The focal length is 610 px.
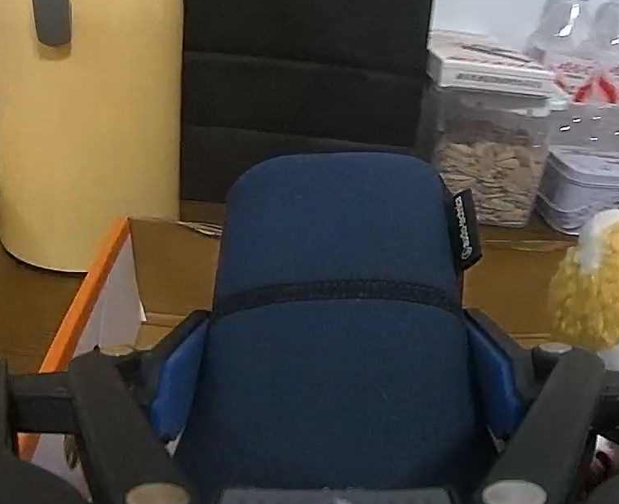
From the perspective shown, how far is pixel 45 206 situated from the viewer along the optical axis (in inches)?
14.53

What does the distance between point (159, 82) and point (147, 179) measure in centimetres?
6.4

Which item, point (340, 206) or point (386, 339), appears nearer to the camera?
point (386, 339)

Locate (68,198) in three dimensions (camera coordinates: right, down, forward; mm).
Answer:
(-154, -31, 368)

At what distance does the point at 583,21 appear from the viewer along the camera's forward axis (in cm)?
54.0

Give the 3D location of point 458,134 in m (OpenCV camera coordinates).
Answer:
(0.125, -0.097, 0.492)

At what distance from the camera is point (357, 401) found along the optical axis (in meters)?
0.116

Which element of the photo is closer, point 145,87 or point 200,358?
point 200,358

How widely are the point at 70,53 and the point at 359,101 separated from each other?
0.242 meters

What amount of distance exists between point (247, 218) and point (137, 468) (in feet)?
0.291

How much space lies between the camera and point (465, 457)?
111 mm

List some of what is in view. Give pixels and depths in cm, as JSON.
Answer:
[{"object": "blue pouch", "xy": [334, 279], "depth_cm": 13.4}]

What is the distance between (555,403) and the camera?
0.083 metres

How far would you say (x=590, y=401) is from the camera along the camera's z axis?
3.28 inches

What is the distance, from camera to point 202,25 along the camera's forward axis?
1.530 feet

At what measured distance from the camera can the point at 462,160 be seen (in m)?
0.499

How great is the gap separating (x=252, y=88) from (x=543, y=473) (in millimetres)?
452
